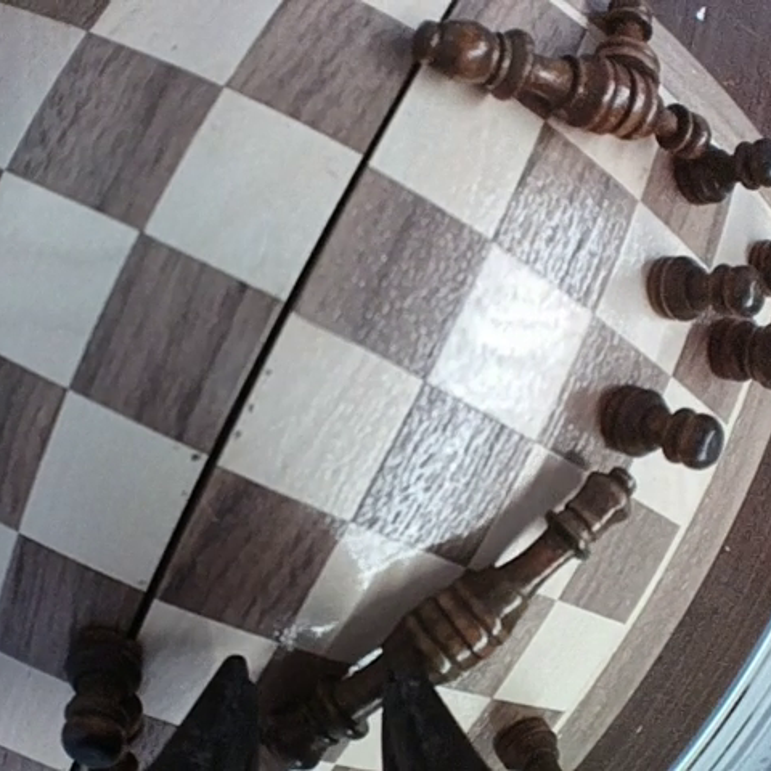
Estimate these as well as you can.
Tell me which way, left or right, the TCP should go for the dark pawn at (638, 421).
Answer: right
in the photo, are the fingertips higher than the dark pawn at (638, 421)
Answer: no
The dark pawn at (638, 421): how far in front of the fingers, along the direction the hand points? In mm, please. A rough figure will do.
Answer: 28
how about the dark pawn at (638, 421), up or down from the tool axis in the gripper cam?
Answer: up
